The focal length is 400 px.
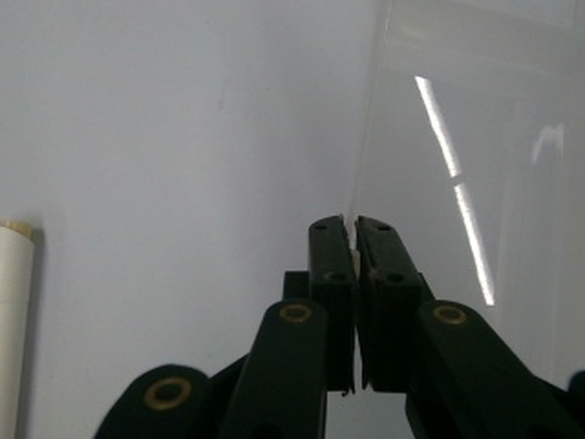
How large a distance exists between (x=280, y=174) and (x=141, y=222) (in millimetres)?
59

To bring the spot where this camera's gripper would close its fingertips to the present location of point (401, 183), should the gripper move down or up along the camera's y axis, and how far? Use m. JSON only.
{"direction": "up", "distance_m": 0.022}

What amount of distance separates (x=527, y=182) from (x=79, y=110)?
0.655ft

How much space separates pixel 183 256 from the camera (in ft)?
0.514

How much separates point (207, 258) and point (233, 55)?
0.091m

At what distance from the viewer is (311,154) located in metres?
0.172

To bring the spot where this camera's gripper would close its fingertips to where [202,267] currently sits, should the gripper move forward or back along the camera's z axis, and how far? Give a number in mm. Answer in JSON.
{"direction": "forward", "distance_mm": 45}

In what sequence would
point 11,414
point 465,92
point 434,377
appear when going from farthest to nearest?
point 465,92, point 11,414, point 434,377

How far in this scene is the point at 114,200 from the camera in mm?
159

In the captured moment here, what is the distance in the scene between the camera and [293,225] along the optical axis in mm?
164

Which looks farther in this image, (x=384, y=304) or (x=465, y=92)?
(x=465, y=92)

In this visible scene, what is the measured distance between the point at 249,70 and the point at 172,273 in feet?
0.307

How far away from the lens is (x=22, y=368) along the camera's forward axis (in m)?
0.142

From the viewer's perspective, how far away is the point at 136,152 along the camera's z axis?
16.3 centimetres

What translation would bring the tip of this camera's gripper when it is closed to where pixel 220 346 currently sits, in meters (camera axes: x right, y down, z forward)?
(-0.041, 0.042, 0.039)

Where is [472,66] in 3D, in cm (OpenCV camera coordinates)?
(8.9, -7.5, 19.1)

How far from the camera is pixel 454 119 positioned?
0.603 feet

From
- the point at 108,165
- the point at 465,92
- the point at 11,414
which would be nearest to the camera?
the point at 11,414

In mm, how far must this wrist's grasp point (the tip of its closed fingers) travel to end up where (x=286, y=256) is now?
52

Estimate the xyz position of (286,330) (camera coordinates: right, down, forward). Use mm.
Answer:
(-1, 18, 65)

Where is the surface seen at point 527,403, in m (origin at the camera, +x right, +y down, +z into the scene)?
(0.030, 0.023, 0.049)

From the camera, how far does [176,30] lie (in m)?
0.177

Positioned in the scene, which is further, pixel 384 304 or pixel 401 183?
pixel 401 183

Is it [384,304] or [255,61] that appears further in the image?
[255,61]

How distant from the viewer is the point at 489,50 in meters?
0.194

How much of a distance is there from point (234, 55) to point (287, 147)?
0.049 m
